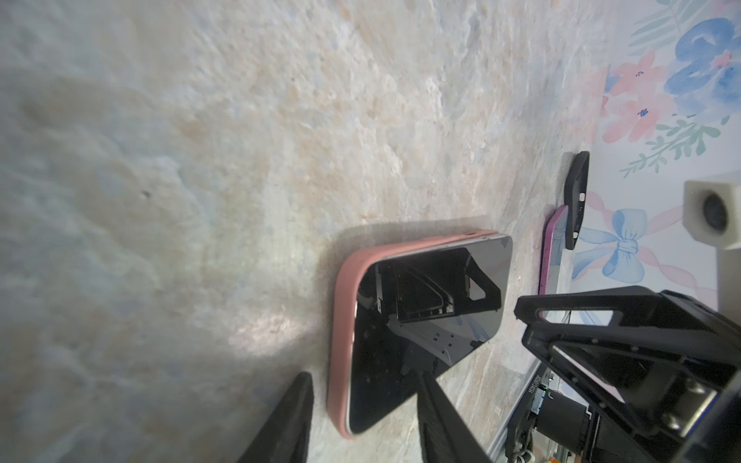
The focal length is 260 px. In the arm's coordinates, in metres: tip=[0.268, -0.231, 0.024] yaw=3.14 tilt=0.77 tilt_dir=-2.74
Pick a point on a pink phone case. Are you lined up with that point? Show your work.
Pink phone case: pixel (340, 320)
Going straight down, the gripper lands at: (354, 381)
Error right in the image ≈ -0.002 m
Error up in the image ≈ 0.021 m
Image right, in the arm's axes = (cos(yaw), sin(yaw)) = (cos(3.14), sin(3.14)) = (-1.000, 0.002)
Image up, in the arm's axes = (-sin(yaw), cos(yaw)) = (-0.002, -1.000)
Move = error right * image right + error up * image up = -0.002 * (-1.000, 0.002) + 0.021 * (-0.002, -1.000) = (0.002, -0.021) m
Target = tip + move = (0.268, -0.231) + (0.002, -0.021) = (0.270, -0.252) m
Length of the move = sqrt(0.002^2 + (-0.021)^2) = 0.021 m
Lined up (within 0.02 m)? 0.021 >= 0.02, so no
